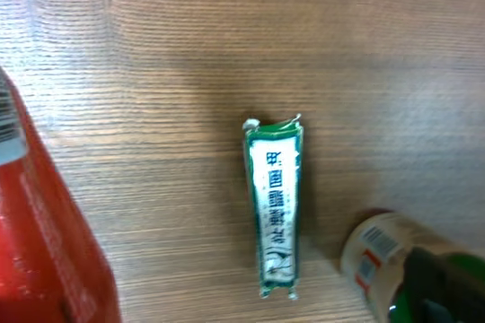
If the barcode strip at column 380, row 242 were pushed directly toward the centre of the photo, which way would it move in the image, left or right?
Left.

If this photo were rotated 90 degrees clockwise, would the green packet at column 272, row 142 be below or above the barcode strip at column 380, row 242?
Above.

